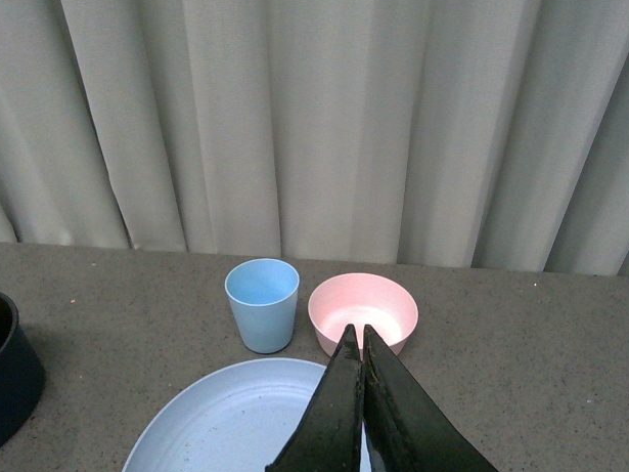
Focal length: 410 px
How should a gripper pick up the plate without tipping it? Grip the rim and keep it level.
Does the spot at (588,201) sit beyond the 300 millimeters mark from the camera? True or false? True.
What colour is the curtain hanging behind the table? The curtain is grey.
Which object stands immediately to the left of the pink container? A cup stands immediately to the left of it.
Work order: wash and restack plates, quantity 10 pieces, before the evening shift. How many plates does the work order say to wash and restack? 10 pieces
